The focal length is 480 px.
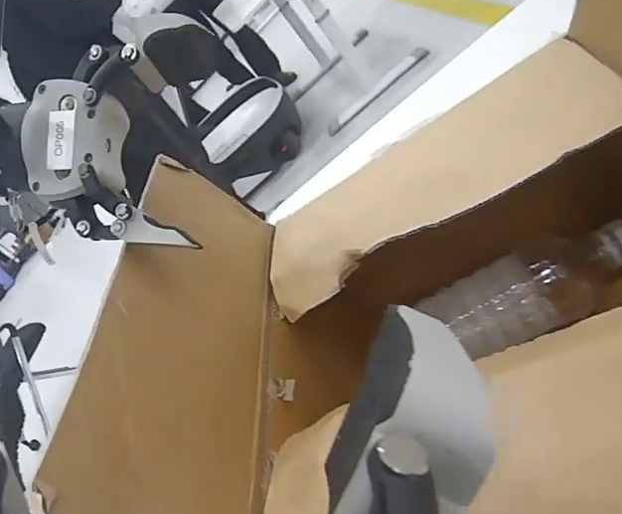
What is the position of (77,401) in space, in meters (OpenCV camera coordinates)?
(-0.108, 0.066, 0.198)

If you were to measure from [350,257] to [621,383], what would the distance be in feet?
0.562

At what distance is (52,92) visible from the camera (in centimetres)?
28.0

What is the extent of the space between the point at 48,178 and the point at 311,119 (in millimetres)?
2371

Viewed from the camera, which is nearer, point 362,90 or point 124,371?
point 124,371

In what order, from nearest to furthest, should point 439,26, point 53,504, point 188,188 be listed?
point 53,504, point 188,188, point 439,26

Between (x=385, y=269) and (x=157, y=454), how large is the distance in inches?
9.73

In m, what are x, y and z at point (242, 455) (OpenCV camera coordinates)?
(-0.038, 0.112, 0.259)

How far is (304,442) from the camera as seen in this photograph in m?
0.272

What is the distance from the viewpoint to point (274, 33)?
357.9 centimetres

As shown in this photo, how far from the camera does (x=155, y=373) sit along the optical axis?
242mm

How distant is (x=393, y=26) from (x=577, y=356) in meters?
2.677

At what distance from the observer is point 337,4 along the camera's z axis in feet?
11.228

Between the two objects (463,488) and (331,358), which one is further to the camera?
(331,358)

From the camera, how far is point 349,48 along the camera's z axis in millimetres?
2248

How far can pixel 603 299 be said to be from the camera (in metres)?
0.384

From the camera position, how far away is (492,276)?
40.5 centimetres

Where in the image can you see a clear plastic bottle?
(534, 286)
